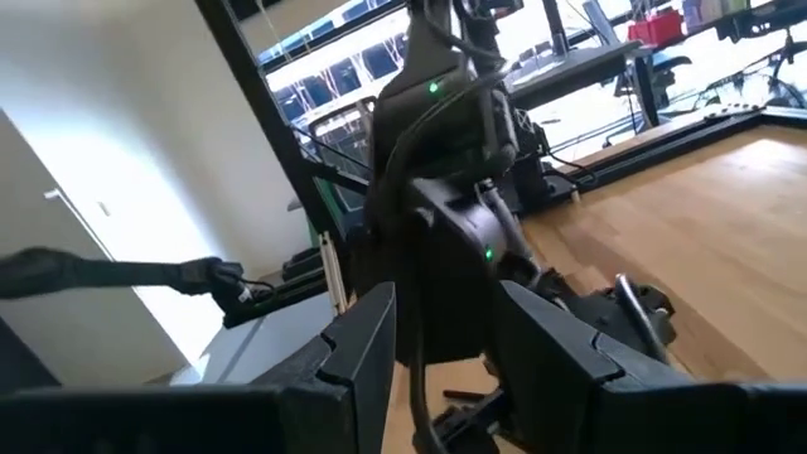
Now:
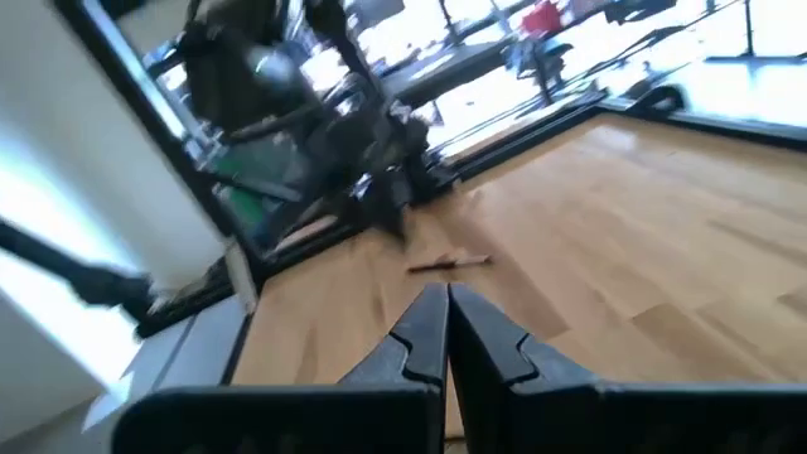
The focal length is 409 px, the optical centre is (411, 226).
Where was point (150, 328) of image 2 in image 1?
[234, 319]
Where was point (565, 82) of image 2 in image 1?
[670, 100]
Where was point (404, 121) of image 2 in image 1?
[521, 123]
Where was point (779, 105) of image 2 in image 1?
out of view
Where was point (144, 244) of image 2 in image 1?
[232, 235]
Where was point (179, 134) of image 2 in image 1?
[287, 124]
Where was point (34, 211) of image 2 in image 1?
[146, 196]
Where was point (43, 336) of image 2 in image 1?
[141, 310]
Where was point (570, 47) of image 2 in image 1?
[684, 60]
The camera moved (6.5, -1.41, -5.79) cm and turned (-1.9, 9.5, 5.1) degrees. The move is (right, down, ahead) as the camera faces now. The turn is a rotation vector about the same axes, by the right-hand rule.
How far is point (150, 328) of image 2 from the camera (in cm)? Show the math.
In image 1: (234, 319)
Lens distortion: small
With the camera's turn undone = (234, 319) rotated by (1.9, -9.5, -5.1) degrees = (158, 332)
Shift in x = 158 − 150 = 8 px, too small to triangulate
Estimated depth ≈ 80.5 cm
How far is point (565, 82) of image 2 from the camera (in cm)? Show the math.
In image 1: (670, 100)
Lens distortion: small
With the camera's turn undone = (670, 100) rotated by (1.9, -9.5, -5.1) degrees = (574, 78)
Shift in x = 574 − 565 = 9 px, too small to triangulate
Estimated depth ≈ 313.9 cm
